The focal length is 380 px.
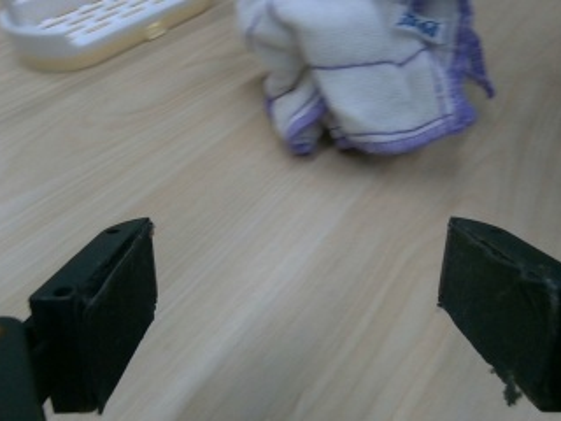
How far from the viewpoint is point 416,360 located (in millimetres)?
142

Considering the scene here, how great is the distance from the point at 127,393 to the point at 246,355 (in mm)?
42

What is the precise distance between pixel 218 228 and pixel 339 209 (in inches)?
2.33

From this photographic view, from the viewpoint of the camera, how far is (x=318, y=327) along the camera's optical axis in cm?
14.7

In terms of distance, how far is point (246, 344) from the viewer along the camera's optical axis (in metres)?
0.14

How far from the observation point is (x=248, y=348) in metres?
0.14

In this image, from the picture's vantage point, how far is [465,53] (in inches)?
7.87

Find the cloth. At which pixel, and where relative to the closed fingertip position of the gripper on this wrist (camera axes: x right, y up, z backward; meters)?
(370, 71), offset (0.037, 0.074, -0.069)

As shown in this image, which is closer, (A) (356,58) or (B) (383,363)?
(B) (383,363)

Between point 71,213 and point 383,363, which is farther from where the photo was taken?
point 71,213

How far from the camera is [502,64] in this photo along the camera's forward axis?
0.974ft

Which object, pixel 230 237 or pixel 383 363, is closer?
pixel 383 363

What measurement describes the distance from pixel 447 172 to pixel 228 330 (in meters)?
0.15

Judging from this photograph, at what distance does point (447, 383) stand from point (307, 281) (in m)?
0.06

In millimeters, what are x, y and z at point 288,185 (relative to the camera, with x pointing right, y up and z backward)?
(4, 13, -195)

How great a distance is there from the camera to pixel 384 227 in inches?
7.18

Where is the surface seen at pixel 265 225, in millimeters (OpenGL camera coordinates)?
(-7, -7, -177)

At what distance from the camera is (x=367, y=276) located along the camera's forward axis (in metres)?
0.16
